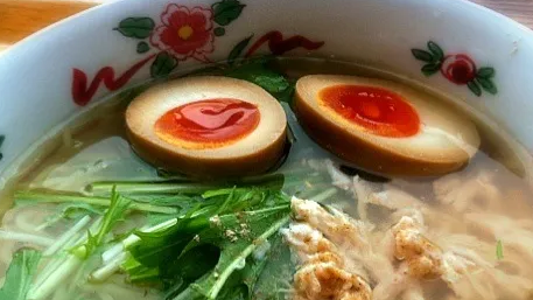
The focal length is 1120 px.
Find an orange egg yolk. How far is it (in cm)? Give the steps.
Location: (209, 121)
Edges: (155, 128), (259, 116)
Apparent size = √((259 − 155)² + (128 − 116)²) = 105 px
True size ≈ 3.2 cm
Distance = focal length × true size / apparent size = 1120 × 3.2 / 105 = 34.1 cm
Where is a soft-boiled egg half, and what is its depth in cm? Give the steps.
Location: (383, 124)
Edges: (294, 100), (474, 152)
Apparent size = √((474 − 294)² + (152 − 100)²) = 187 px
True size ≈ 5.7 cm
Distance = focal length × true size / apparent size = 1120 × 5.7 / 187 = 34.1 cm
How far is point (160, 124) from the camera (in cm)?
33.8
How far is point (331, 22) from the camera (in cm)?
35.1
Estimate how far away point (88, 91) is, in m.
0.345
